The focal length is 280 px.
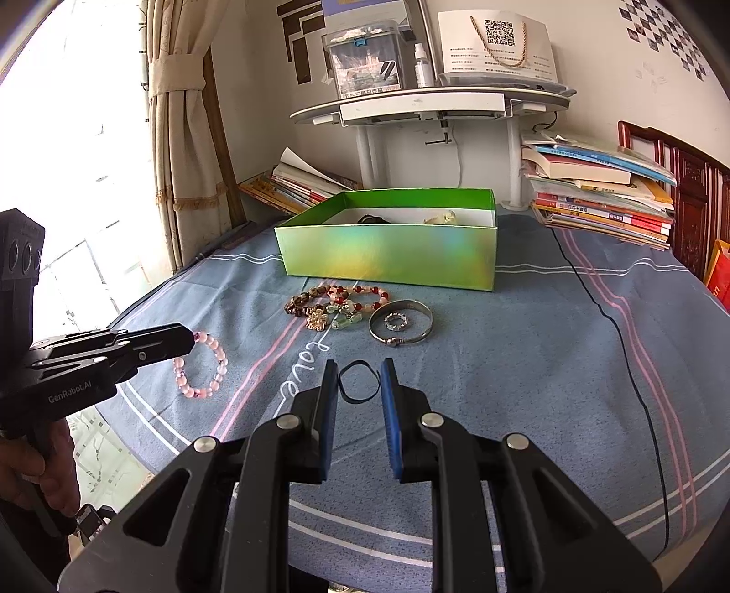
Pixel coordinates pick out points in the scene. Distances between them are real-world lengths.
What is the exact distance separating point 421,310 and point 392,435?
0.209 meters

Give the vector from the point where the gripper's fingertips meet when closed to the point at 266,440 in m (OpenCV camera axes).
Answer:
(-0.026, 0.002, -0.064)

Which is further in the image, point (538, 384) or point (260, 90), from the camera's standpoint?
point (260, 90)

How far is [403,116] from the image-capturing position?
17.59 inches

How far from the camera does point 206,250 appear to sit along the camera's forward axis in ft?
1.813

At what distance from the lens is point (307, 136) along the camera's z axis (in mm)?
665

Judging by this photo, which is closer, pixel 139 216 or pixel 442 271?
pixel 442 271

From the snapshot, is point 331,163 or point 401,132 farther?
point 331,163

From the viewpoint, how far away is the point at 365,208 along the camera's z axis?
1.645 feet

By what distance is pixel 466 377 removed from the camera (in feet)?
0.643

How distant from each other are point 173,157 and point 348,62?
392 mm

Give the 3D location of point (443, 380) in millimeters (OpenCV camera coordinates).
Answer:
(62, 63, 197)

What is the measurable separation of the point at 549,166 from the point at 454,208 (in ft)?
0.593

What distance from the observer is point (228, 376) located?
231 millimetres

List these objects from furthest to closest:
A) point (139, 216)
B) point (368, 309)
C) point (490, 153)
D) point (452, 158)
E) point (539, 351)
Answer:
point (452, 158) → point (490, 153) → point (139, 216) → point (368, 309) → point (539, 351)

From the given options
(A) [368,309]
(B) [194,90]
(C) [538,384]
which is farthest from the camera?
(B) [194,90]

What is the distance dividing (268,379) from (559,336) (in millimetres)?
261

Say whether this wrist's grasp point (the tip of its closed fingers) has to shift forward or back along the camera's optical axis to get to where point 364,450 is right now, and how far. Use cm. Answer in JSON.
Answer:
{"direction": "forward", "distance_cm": 2.9}

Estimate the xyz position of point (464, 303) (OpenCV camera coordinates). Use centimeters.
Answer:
(10.6, 0.7, 27.5)

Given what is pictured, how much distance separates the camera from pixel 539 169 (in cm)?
38.3

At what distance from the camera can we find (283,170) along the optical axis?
22.14 inches

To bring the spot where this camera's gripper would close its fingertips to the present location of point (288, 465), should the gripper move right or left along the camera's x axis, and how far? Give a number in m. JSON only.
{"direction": "left", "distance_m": 0.020}

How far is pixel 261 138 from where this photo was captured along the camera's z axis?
669 mm

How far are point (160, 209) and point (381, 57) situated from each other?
0.527 meters

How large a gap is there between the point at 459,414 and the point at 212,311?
313 mm

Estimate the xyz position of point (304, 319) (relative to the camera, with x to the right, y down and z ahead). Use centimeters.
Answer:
(-6.1, 2.4, 29.6)

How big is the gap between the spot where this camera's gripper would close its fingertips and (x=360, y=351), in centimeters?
11.1
